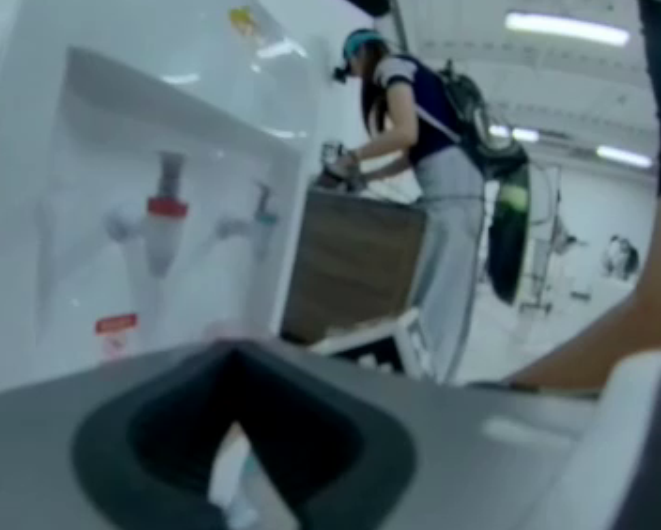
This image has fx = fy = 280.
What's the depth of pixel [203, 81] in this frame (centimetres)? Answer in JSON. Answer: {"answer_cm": 13.7}
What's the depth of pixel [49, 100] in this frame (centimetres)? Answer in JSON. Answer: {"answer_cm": 6.6}
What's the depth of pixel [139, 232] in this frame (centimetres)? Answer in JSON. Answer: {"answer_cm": 16.4}
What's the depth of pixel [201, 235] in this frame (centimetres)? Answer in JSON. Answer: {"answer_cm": 22.5}
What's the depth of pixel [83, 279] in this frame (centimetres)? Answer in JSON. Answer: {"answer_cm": 13.3}
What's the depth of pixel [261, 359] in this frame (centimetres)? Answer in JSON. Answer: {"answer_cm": 9.5}
